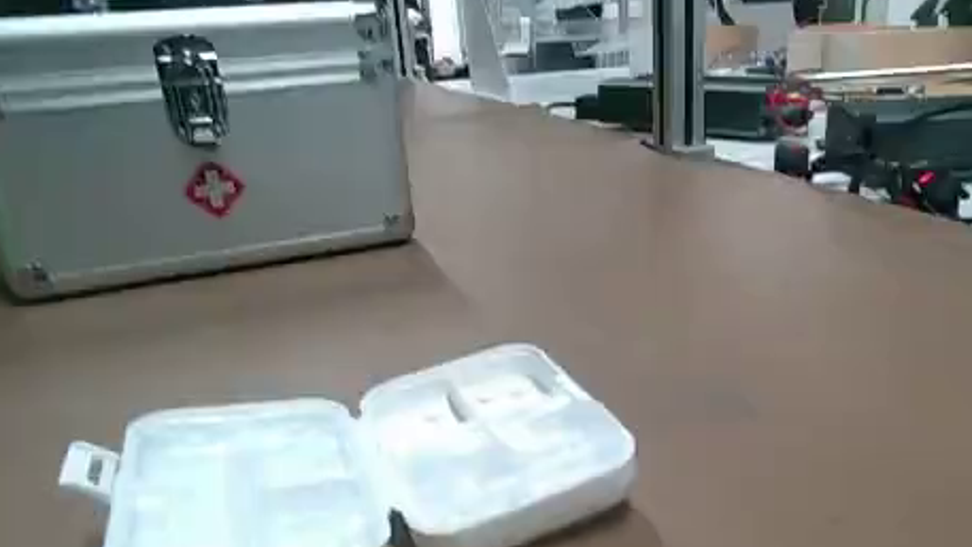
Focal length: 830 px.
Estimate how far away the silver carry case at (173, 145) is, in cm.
48.4
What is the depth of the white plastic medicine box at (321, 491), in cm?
23.9
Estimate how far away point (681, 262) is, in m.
0.51
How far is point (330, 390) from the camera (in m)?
0.36
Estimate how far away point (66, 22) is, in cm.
45.2
